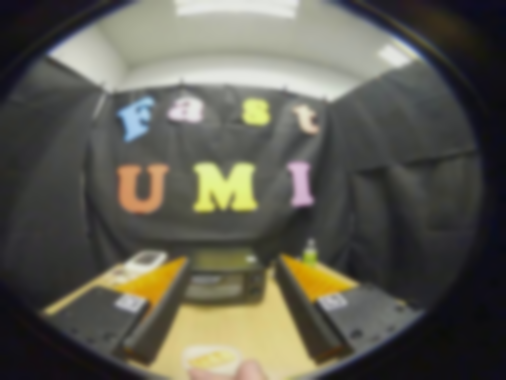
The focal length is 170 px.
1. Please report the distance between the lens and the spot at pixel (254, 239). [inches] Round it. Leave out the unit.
34
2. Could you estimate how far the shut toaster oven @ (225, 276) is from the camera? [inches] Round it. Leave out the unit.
17
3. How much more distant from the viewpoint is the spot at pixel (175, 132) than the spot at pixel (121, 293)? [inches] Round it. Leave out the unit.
32
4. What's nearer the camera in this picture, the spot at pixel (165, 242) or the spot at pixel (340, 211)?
spot at pixel (165, 242)
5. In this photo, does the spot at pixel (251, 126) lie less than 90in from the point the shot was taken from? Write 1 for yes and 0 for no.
1
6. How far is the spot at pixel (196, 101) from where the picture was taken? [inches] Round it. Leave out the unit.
36
